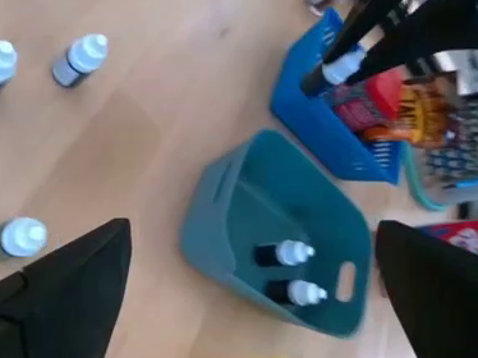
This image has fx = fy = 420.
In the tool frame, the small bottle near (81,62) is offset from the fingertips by 3.5 in left, 1.1 in up and 5.7 in forward.
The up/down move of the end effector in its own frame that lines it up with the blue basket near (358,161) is 3.1 in down.
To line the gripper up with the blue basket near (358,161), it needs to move 4.8 in right.
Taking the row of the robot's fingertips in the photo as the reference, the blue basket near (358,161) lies above it.
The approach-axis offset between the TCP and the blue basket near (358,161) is 10.9 in.
